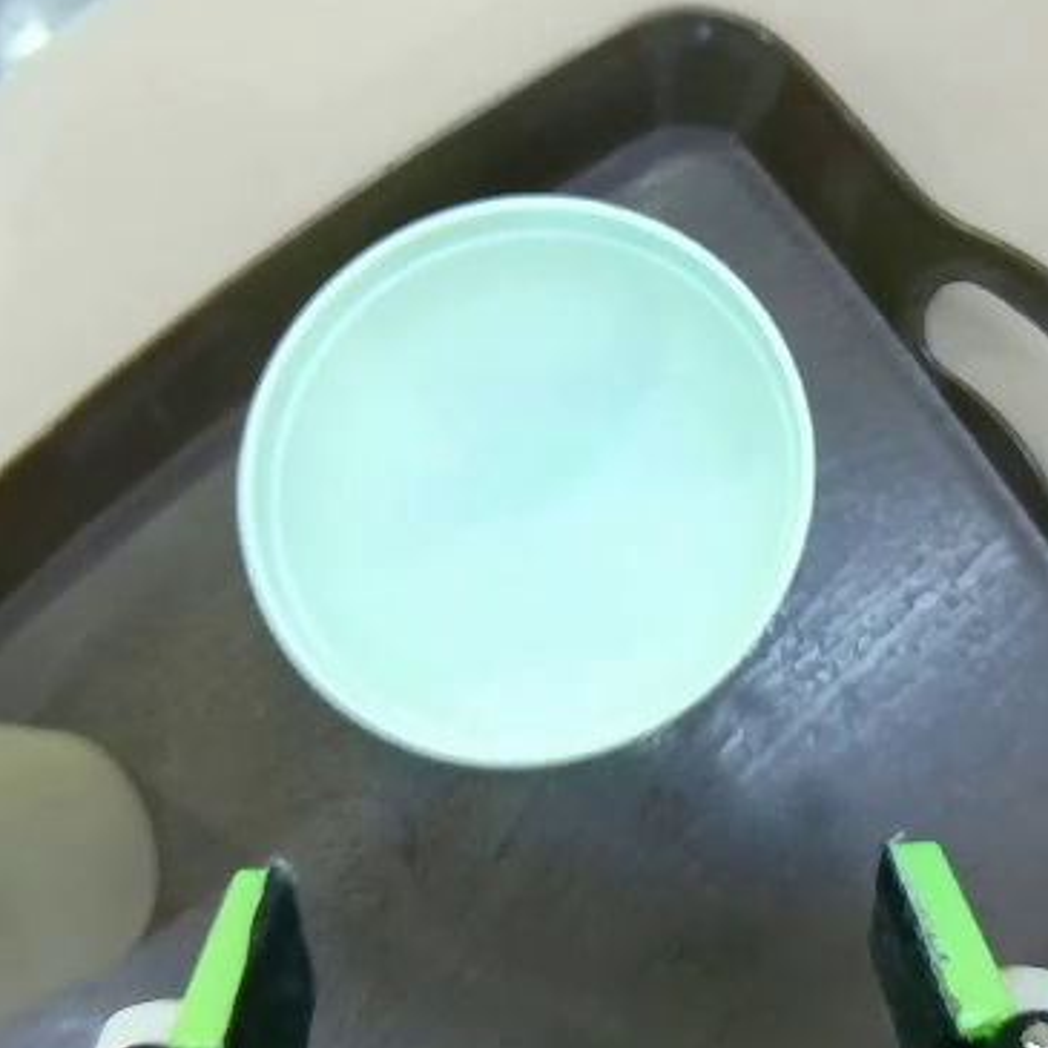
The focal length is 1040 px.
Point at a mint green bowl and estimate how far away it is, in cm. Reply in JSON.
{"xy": [526, 521], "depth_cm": 21.3}
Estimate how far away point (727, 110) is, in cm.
25.3
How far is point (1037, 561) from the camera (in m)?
0.244
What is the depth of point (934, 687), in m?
0.241
